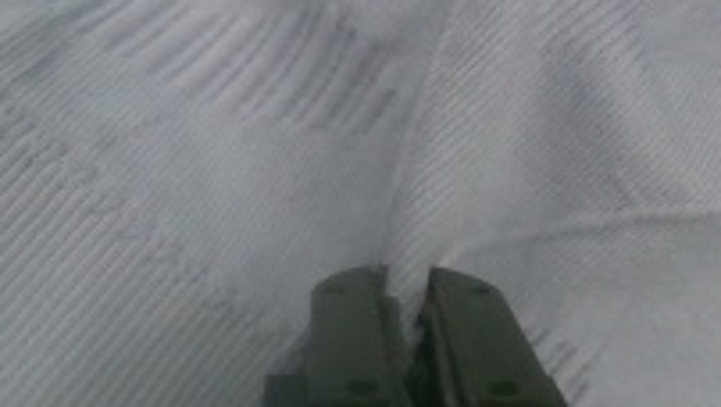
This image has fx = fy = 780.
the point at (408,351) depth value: 9.9 centimetres
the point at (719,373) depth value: 15.1 centimetres
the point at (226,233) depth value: 11.2 centimetres
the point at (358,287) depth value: 10.2 centimetres
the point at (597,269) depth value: 15.1 centimetres
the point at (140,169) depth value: 11.0 centimetres
